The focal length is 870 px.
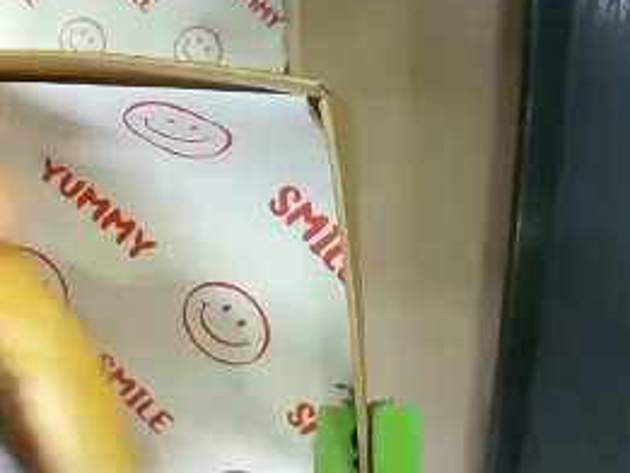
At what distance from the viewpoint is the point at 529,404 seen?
0.350m

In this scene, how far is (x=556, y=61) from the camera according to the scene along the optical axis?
0.289 meters

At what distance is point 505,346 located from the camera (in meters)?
0.328

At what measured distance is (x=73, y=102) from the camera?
5.36 inches

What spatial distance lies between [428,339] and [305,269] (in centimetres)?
21.7

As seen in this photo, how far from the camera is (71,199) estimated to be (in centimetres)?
14.4

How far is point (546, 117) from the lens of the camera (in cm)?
29.5

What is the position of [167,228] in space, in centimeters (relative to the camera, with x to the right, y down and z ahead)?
(-2.5, -0.1, 14.4)

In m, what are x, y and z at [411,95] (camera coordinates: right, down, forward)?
(0.035, -0.051, 0.312)

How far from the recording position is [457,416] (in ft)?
1.208

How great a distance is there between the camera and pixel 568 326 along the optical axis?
0.333 meters

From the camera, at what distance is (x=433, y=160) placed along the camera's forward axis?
12.66 inches

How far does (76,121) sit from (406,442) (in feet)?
0.239

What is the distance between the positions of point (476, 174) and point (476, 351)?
0.077 meters

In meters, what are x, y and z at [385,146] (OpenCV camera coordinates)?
(0.026, -0.033, 0.322)
